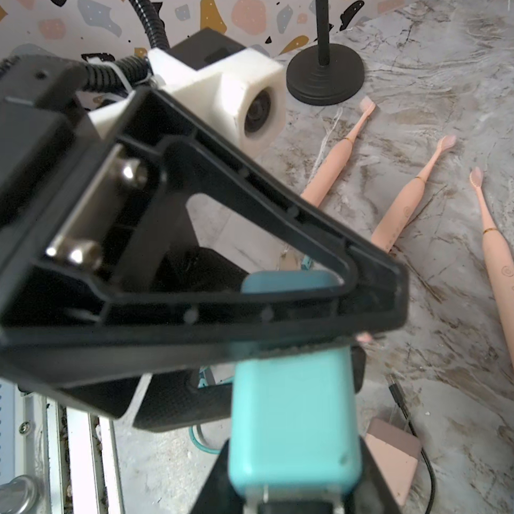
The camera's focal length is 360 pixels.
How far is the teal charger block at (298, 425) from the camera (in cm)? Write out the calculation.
Real span ~ 2.4 cm
Edges: (231, 433), (356, 419)
Span in the image = sqrt((356 - 231)**2 + (433 - 419)**2) = 126 px
Distance from the camera = focal length * real span / span in the image = 360 * 2.4 / 126 = 6.9 cm
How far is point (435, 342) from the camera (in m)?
0.335
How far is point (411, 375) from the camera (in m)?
0.324
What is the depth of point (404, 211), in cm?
38.1
